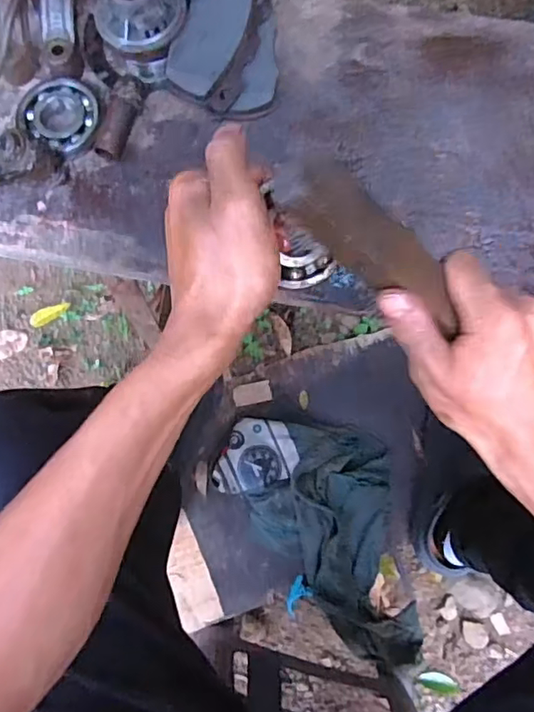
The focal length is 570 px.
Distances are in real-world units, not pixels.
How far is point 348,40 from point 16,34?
281 millimetres

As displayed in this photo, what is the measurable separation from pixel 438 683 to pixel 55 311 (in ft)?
2.546

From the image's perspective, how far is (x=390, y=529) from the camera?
81.8cm

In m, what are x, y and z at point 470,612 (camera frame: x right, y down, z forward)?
(0.283, 0.360, 0.795)

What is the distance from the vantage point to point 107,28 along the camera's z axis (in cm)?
46.0

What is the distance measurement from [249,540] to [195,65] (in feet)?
1.984

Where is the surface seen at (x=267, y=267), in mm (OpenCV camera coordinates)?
(0, -44, 283)

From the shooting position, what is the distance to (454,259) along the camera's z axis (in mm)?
316

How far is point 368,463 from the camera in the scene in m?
0.826

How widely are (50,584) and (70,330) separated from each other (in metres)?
0.650

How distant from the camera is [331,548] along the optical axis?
792 mm

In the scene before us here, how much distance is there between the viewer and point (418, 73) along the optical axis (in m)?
0.501

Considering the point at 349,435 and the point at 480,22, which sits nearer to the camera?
the point at 480,22

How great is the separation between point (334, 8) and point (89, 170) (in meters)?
0.260

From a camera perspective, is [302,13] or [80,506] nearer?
[80,506]

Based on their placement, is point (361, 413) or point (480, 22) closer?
point (480, 22)

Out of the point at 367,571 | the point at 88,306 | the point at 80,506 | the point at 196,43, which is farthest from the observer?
the point at 88,306

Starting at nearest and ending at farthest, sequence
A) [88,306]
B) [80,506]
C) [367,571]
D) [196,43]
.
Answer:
1. [80,506]
2. [196,43]
3. [367,571]
4. [88,306]

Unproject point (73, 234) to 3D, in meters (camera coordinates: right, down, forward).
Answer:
(-0.163, -0.102, 0.474)

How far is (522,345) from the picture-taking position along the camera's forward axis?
30.0 cm

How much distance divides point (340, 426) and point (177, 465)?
0.248m

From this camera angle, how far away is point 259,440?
820mm

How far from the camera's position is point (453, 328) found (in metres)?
0.316
